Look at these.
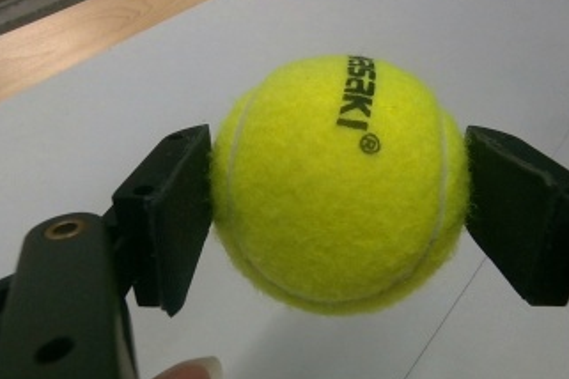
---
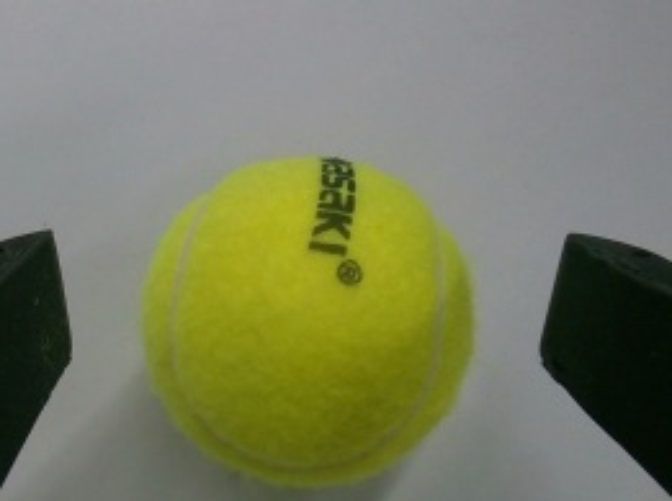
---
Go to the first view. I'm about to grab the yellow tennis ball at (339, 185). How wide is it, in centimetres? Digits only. 6.6
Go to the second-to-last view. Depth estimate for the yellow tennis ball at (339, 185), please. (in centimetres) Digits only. 8.6
